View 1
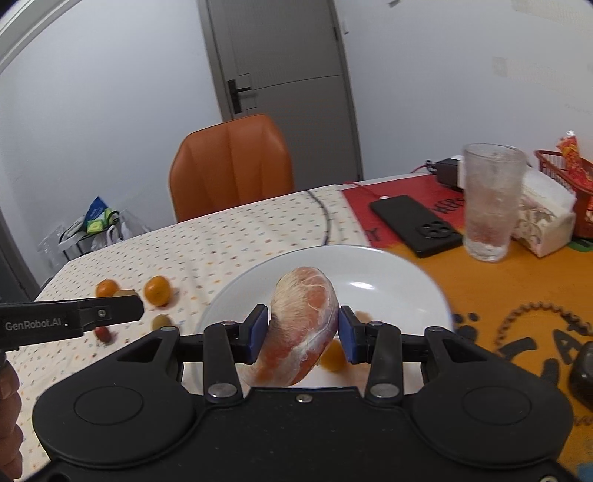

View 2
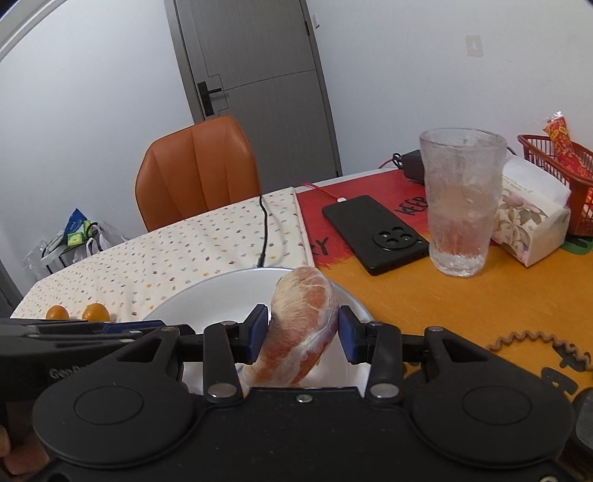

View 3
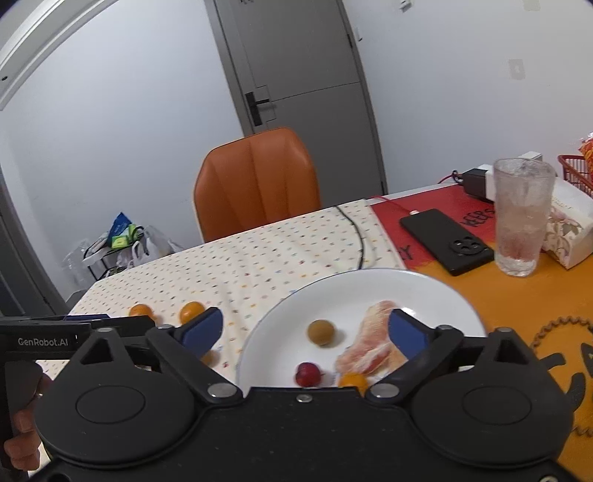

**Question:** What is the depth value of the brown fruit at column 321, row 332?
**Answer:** 253 millimeters, roughly.

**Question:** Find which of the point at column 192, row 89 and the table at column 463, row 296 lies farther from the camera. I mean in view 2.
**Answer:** The point at column 192, row 89, it's more distant.

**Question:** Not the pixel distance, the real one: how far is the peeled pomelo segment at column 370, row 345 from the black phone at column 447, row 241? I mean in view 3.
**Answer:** roughly 207 millimeters

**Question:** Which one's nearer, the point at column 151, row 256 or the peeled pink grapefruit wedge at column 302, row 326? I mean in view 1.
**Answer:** The peeled pink grapefruit wedge at column 302, row 326 is the nearer one.

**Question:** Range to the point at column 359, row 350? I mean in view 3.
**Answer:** Approximately 223 millimeters.

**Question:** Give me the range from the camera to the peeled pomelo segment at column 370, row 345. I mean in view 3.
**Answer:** The camera is 223 millimeters from the peeled pomelo segment at column 370, row 345.

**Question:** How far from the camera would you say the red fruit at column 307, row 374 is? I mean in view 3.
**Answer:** I'd estimate 210 millimeters.

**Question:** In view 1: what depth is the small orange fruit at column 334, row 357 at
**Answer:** I'd estimate 198 millimeters.

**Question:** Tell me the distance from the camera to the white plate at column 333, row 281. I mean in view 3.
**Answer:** Its depth is about 295 millimeters.

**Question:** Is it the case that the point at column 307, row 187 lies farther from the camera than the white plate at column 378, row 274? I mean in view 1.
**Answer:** Yes

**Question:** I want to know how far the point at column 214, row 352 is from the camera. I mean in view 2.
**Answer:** 74 millimeters or so.

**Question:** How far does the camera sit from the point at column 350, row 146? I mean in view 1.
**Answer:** I'd estimate 1894 millimeters.

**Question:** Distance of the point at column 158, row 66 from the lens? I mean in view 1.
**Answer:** I'd estimate 1397 millimeters.

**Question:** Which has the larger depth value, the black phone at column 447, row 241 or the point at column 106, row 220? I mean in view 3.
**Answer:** I think the point at column 106, row 220.

